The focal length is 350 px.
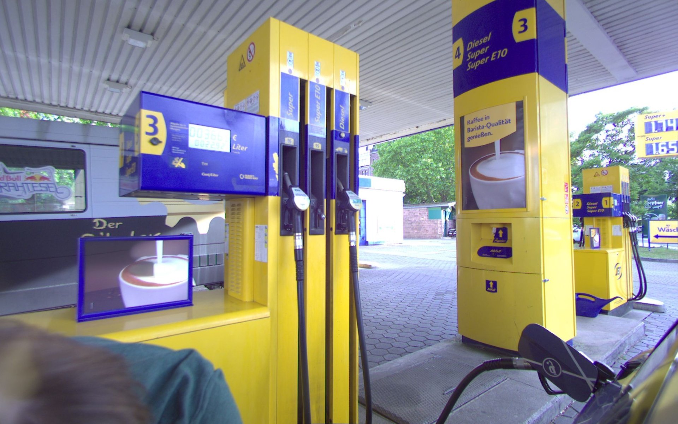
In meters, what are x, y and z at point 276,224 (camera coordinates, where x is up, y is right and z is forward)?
(-1.01, -3.63, 21.96)

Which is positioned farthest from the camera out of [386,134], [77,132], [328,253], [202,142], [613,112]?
[613,112]

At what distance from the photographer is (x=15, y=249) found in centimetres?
394

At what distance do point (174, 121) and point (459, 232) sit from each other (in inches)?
125

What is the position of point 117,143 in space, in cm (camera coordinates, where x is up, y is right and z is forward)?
(82, -287, 463)

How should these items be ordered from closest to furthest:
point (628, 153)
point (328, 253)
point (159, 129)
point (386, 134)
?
point (159, 129), point (328, 253), point (386, 134), point (628, 153)

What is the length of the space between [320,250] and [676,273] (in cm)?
1174

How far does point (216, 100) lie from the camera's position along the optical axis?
1.39 metres

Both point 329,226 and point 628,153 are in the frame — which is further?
point 628,153

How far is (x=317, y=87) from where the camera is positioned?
1548 mm

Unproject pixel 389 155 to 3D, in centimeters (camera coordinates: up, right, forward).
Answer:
(555, 613, 3892)

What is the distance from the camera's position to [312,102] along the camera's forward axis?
1.81m

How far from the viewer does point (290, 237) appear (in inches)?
812

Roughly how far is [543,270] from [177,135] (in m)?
12.8

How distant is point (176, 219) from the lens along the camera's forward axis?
15.8ft

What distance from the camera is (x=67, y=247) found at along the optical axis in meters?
4.27

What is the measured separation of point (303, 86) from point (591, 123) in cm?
2769

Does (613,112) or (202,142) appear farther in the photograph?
(613,112)

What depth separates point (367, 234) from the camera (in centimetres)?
2353

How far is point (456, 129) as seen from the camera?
12.7ft

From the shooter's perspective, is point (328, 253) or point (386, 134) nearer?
point (328, 253)

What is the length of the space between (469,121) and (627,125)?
89.9 feet

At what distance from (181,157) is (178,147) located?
0.22 m
